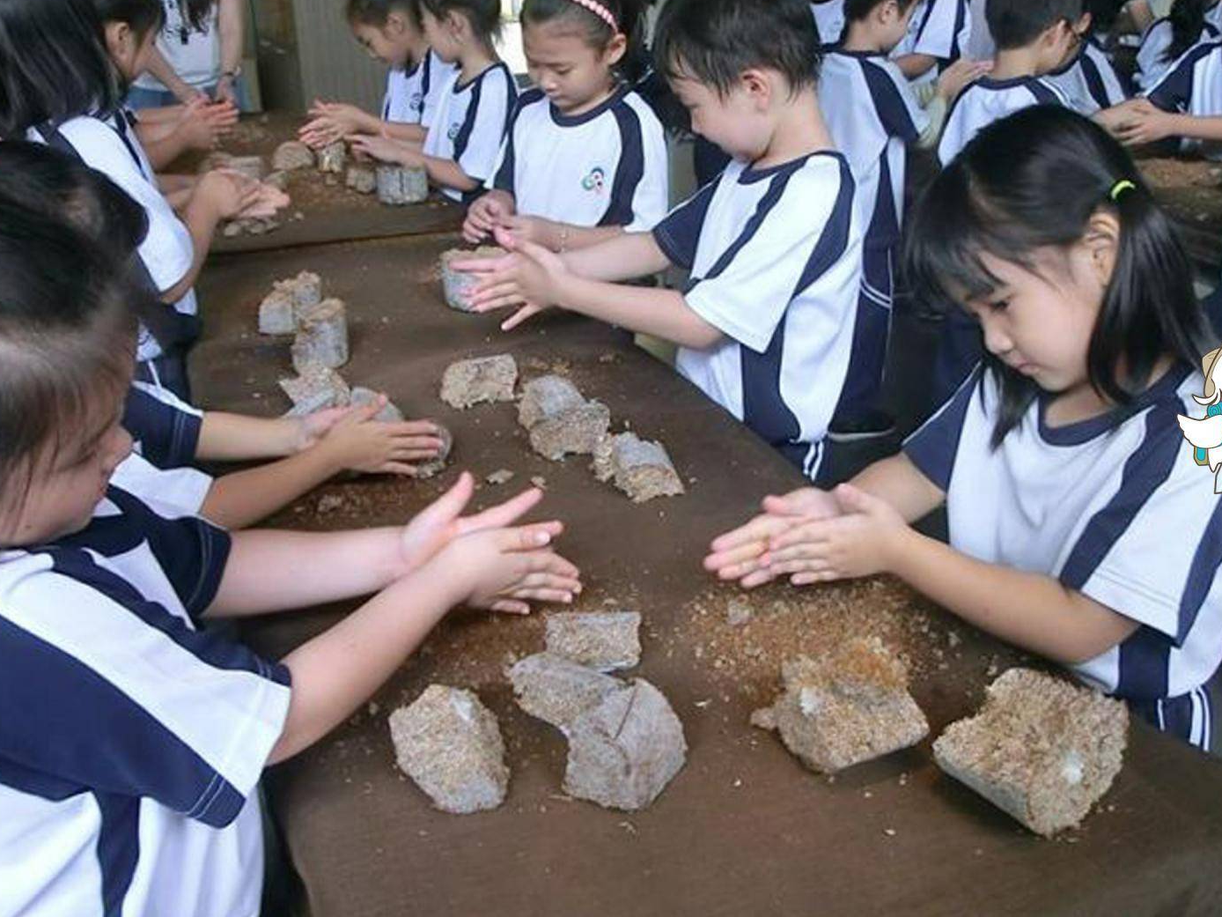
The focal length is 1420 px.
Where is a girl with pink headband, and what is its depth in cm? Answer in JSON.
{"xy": [578, 114], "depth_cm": 223.7}
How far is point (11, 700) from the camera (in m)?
0.93
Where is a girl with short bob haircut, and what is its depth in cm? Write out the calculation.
Location: (1052, 434)
Edge pixels: (1028, 111), (1080, 676)
Size in pixels = sqrt((1080 - 1028)^2 + (676 - 111)^2) = 567 px
Actual size: about 49.0 cm
Distance from the camera = focal length * actual size / size in pixels = 1420 * 49.0 / 567 = 122.7 cm
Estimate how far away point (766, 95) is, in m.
1.67
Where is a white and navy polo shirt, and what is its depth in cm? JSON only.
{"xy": [1106, 521], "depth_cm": 118.2}
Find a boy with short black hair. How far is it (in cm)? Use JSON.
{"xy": [732, 222], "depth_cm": 175.4}
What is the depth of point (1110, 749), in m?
1.04
